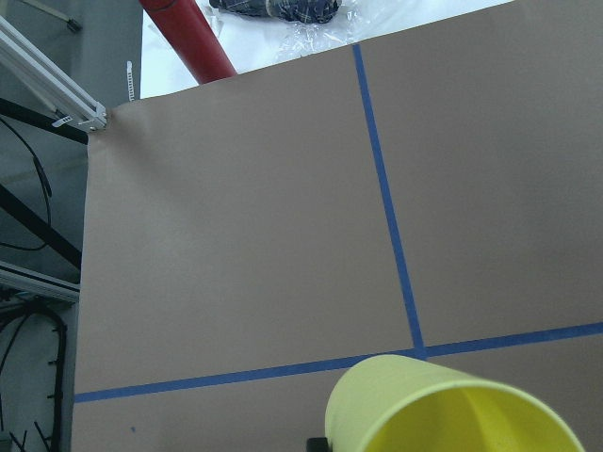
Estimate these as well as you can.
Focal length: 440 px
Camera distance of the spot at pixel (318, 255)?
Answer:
19.1 inches
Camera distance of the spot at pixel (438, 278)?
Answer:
17.6 inches
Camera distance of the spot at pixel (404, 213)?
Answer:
18.8 inches
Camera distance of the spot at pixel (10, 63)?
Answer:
19.9 inches
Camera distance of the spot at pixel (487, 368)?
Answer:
16.0 inches
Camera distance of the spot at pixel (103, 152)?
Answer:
24.2 inches
